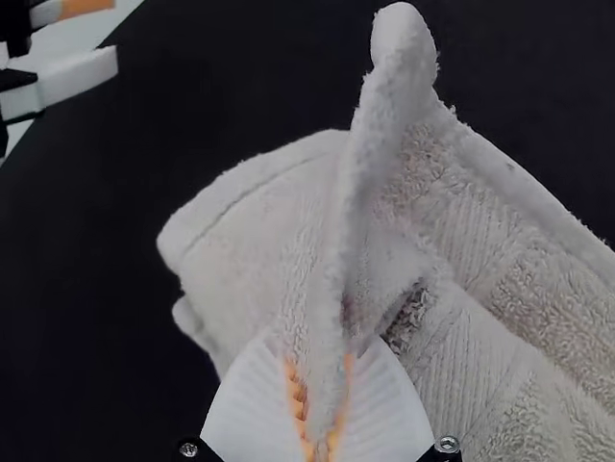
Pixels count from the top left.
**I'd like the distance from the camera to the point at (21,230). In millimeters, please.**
Roughly 316 mm from the viewpoint.

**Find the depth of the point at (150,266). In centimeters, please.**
It's roughly 24.5 cm from the lens.

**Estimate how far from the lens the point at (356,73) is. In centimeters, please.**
Around 23.7 cm.

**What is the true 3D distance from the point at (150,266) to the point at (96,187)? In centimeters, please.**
Close to 8.1 cm.

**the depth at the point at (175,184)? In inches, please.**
About 10.2 in.

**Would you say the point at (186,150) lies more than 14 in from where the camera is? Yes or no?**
no

